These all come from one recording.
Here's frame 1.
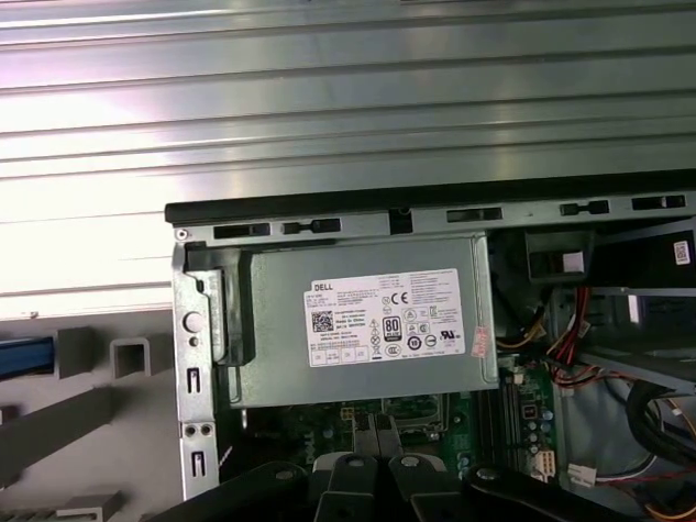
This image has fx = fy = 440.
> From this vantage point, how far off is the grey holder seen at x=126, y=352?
34 cm
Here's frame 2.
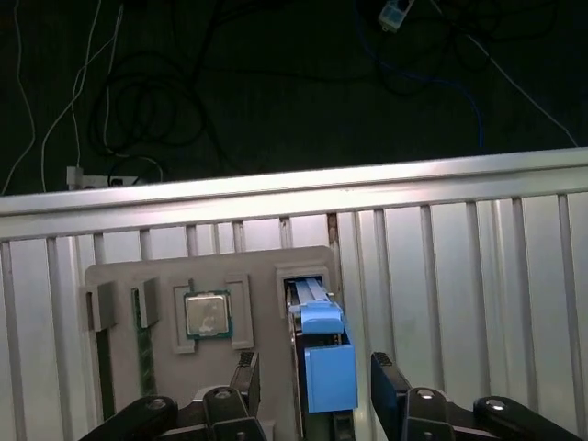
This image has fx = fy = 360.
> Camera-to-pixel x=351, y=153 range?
113 cm
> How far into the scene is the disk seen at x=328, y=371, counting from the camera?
15 cm
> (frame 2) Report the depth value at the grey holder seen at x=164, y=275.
30 cm
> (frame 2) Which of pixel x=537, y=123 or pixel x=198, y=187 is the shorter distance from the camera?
pixel x=198, y=187
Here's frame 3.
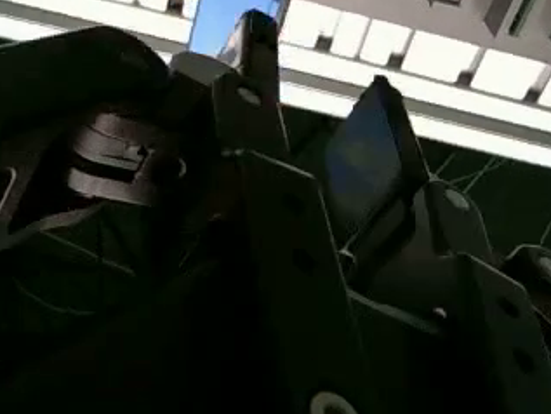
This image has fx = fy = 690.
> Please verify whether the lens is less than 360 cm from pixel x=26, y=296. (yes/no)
yes
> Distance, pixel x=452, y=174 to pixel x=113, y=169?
142 cm
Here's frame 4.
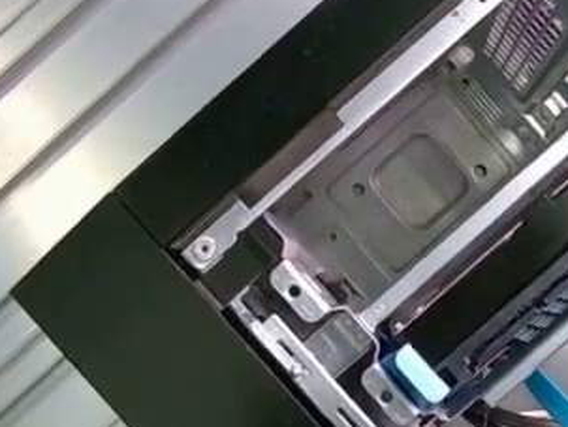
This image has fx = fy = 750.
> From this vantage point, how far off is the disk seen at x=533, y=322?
19 cm
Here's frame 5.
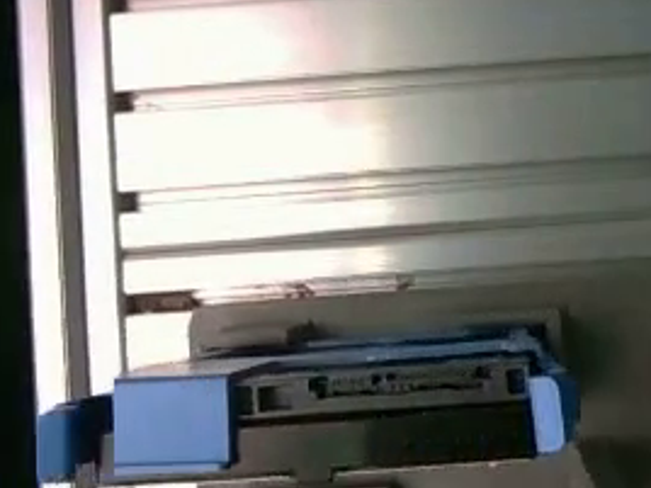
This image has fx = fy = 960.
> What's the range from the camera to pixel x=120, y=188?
39 cm
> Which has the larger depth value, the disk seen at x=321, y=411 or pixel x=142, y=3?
pixel x=142, y=3
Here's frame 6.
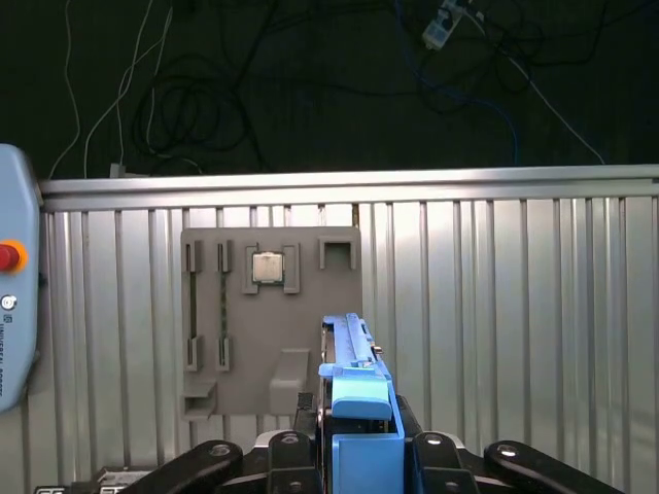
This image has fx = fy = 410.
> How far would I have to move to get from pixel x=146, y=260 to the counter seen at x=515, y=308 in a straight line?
44 cm
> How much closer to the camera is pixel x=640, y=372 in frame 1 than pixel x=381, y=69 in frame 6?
104 cm
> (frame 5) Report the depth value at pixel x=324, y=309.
37 cm
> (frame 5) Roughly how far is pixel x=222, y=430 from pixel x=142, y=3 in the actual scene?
23 cm
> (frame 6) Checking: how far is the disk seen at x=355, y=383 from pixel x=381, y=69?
134 cm
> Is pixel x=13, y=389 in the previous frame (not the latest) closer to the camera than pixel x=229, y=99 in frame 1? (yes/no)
no
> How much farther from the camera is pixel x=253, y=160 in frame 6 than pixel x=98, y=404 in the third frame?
124 cm
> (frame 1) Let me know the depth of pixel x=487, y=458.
35 cm
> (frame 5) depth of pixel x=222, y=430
22 cm
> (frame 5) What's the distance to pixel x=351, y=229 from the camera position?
38 cm
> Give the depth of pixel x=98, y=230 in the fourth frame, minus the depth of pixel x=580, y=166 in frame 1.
-20 cm
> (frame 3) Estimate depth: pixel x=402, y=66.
36 cm
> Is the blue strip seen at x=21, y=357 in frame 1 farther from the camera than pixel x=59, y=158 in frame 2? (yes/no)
no
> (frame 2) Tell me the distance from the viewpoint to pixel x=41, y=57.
116 cm
